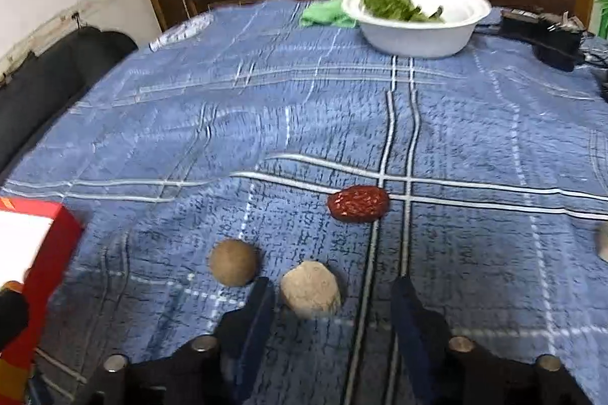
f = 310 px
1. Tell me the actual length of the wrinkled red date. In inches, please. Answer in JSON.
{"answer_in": 1.1}
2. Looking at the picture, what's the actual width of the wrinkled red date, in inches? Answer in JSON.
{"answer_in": 0.7}
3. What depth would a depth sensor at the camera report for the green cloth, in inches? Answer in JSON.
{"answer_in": 13.4}
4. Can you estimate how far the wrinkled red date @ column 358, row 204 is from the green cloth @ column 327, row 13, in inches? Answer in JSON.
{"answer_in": 12.5}
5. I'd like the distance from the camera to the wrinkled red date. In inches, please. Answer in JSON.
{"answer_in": 5.5}
